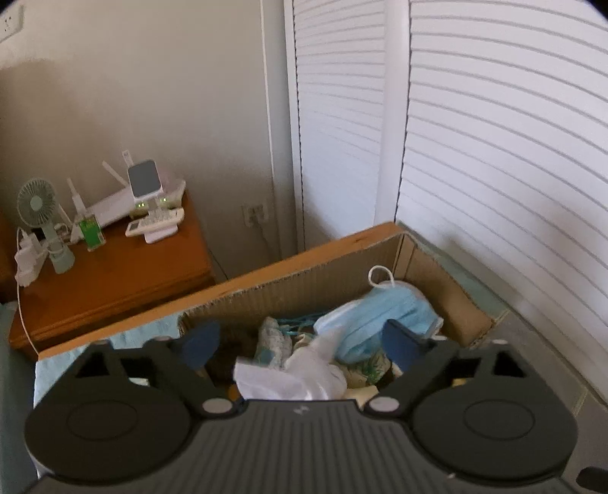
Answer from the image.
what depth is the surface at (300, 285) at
24.6 cm.
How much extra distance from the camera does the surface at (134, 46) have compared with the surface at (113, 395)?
41.0 cm.
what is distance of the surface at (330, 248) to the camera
37.4 cm.
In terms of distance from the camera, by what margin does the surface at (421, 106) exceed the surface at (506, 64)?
13.3 cm.
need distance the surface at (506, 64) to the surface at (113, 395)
37.6 cm.
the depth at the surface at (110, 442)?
3.9 cm.
